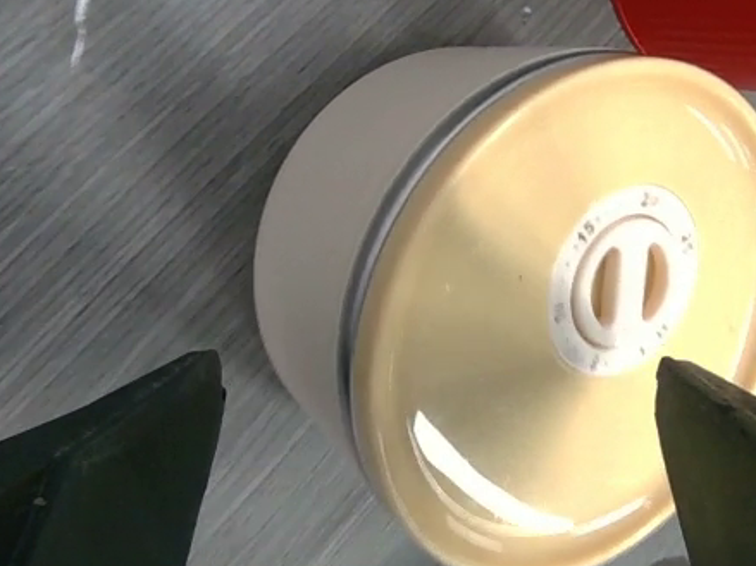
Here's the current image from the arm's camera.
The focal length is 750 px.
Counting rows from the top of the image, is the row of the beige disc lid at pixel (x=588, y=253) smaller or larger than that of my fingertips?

Smaller

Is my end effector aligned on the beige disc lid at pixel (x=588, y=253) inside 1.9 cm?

Nope

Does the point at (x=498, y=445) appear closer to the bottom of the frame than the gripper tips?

Yep

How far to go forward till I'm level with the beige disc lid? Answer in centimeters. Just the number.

1.6

